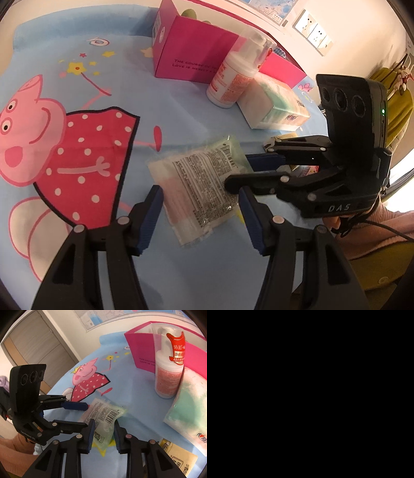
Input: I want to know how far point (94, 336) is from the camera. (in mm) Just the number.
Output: 491
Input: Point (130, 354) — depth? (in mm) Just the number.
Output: 231
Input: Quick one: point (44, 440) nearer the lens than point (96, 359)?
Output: yes
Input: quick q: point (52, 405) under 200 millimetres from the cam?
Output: yes
